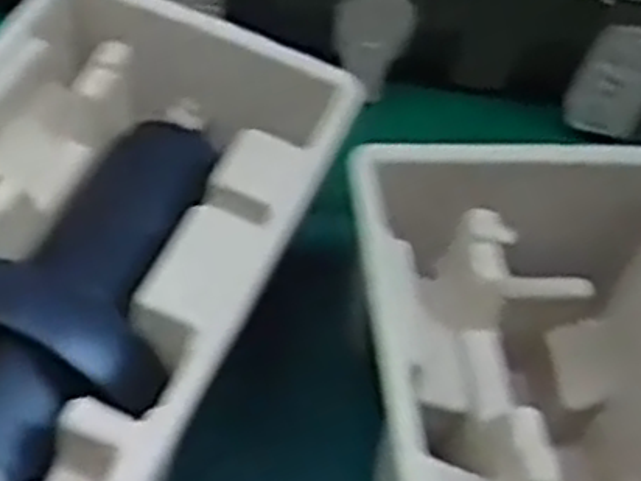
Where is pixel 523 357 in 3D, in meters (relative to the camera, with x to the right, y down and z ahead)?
(0.086, 0.049, 0.481)

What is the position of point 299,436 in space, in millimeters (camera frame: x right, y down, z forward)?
(-9, 77, 437)

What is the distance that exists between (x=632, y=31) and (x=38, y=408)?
0.343 metres

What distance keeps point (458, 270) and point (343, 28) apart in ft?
0.633

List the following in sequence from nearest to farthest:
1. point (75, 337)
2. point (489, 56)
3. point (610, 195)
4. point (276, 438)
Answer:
point (75, 337), point (276, 438), point (610, 195), point (489, 56)

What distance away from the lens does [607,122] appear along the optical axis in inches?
23.10

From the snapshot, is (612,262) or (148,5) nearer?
(148,5)

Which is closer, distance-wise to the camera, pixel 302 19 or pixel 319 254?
pixel 319 254

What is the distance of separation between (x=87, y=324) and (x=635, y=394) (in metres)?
0.212

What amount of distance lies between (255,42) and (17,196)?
126mm

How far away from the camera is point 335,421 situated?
1.431ft

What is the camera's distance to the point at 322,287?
44.5cm

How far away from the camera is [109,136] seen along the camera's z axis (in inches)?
17.78

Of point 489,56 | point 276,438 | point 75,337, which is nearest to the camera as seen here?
point 75,337

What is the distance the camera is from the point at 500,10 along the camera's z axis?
21.10 inches

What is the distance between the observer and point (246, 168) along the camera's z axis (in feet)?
1.343

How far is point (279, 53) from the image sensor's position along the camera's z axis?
45.3 centimetres

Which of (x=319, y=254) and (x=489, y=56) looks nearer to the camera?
(x=319, y=254)

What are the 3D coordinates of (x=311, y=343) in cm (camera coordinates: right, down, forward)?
(-0.4, 4.1, 44.4)

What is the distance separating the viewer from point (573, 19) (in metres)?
0.523

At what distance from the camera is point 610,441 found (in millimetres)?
457

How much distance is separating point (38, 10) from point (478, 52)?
0.237 m
